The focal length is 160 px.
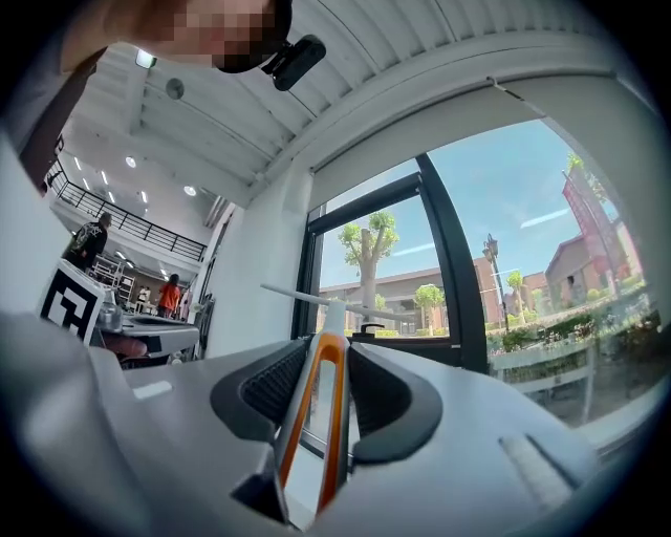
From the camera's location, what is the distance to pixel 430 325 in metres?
0.59

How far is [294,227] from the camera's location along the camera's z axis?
117.5 cm

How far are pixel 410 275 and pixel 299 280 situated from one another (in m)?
0.72

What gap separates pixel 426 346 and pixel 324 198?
1.13 m

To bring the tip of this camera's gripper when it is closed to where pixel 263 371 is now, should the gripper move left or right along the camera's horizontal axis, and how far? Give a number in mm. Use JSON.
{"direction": "left", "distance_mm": 22}

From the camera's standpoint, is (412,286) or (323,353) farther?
(412,286)

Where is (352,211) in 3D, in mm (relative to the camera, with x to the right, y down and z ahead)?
(141, -343, 980)

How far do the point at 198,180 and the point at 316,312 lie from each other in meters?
2.17

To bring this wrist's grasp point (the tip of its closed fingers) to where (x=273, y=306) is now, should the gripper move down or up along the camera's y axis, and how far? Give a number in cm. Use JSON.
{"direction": "down", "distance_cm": 20.3}

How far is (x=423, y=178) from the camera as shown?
0.71 m

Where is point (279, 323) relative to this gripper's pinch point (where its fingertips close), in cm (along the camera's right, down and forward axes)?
(-30.9, 30.9, 82.0)

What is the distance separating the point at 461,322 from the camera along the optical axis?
1.449ft

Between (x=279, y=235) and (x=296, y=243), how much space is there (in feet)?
0.47

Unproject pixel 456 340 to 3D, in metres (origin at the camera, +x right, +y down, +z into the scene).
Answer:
(0.444, 0.266, 0.445)

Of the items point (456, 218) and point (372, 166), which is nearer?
point (456, 218)

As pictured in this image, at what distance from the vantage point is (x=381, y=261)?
85.4 centimetres

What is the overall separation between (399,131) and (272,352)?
1382mm

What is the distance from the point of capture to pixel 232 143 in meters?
1.40

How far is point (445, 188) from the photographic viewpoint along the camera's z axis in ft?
2.00

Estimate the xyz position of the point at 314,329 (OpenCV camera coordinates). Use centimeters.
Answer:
(-10.9, 42.7, 100.0)

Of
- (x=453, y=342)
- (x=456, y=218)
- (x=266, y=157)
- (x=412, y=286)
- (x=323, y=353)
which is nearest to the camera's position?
(x=323, y=353)

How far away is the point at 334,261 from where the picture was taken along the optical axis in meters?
1.09

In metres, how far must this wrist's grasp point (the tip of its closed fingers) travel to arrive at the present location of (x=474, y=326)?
0.59

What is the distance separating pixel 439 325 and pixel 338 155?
4.939 ft

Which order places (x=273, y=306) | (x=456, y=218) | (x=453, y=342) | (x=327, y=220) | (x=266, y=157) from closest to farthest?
1. (x=453, y=342)
2. (x=456, y=218)
3. (x=273, y=306)
4. (x=327, y=220)
5. (x=266, y=157)

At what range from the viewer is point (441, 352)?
47.1cm

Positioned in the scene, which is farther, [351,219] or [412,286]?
[351,219]
